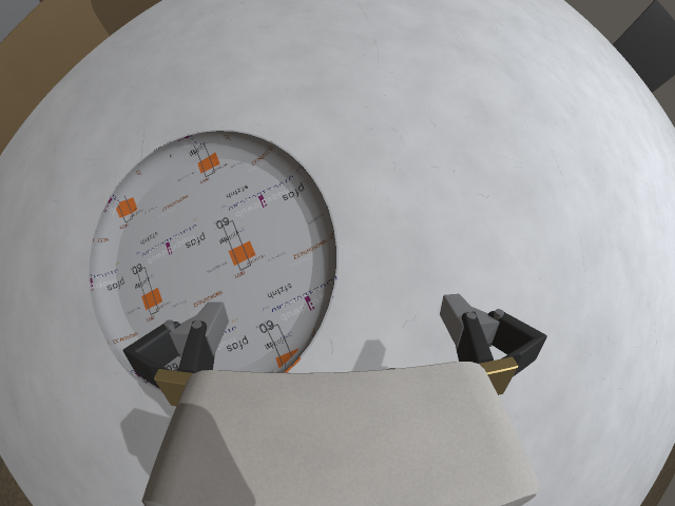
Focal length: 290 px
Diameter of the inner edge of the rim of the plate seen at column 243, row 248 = 18.5 centimeters
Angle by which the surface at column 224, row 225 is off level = 0 deg
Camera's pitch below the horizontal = 78 deg
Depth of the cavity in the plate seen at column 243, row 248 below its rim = 1.7 centimeters
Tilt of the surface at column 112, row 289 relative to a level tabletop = 26 deg
